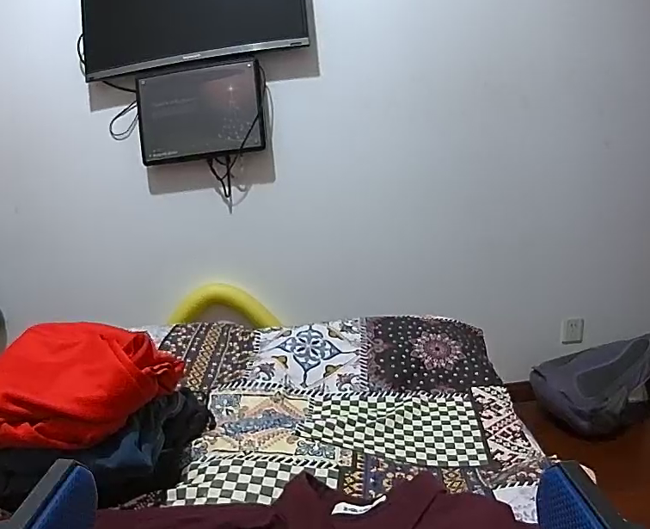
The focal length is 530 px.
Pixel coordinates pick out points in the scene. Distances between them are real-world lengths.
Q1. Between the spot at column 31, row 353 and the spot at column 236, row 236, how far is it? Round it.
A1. Approximately 112 cm.

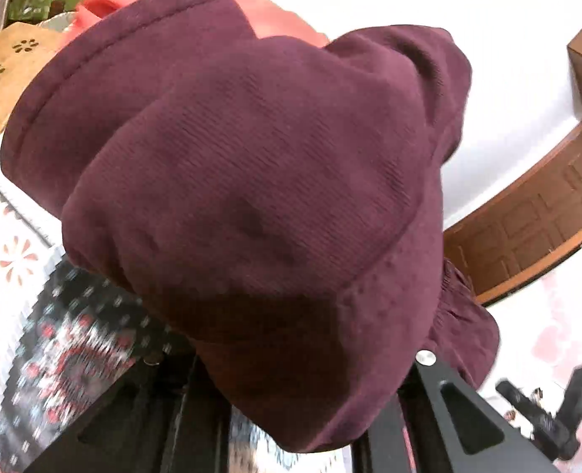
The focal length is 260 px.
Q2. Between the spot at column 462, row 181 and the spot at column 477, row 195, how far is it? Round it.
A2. Approximately 29 cm.

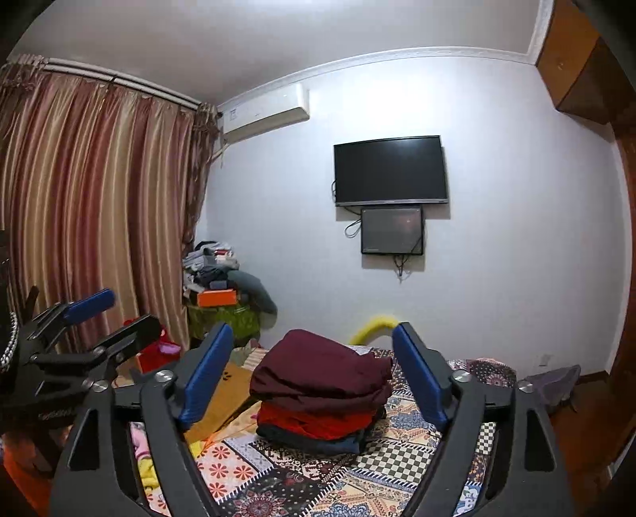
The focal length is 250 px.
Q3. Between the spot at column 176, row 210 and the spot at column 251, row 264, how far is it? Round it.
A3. Approximately 77 cm.

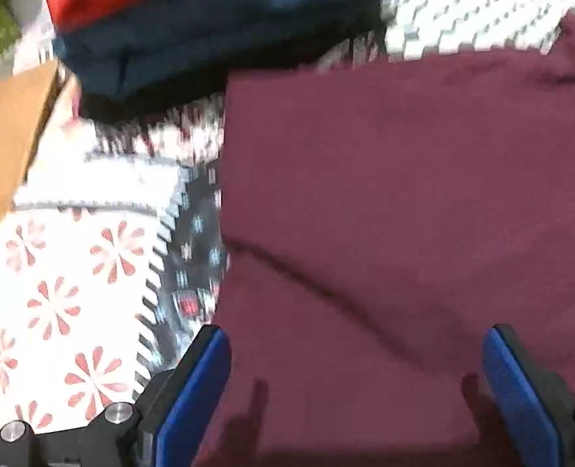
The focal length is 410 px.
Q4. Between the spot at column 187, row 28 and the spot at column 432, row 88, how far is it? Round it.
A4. Approximately 16 cm.

